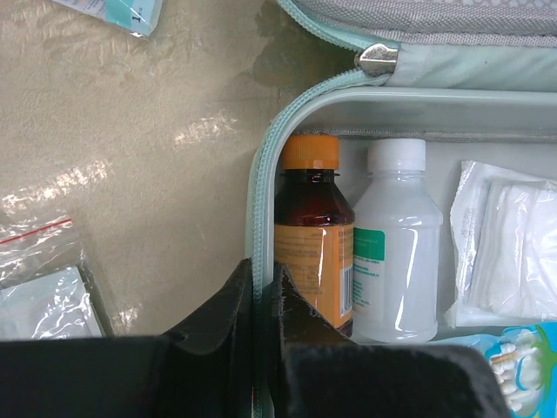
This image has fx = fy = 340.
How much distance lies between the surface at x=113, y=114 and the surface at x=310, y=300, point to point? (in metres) ~0.135 metres
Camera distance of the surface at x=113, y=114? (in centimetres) ~17.2 centimetres
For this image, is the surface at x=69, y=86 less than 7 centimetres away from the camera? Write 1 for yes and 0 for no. 0
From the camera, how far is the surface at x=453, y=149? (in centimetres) ~19.9 centimetres
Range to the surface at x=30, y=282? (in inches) ~6.5 inches
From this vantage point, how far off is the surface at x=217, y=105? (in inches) ~7.3 inches
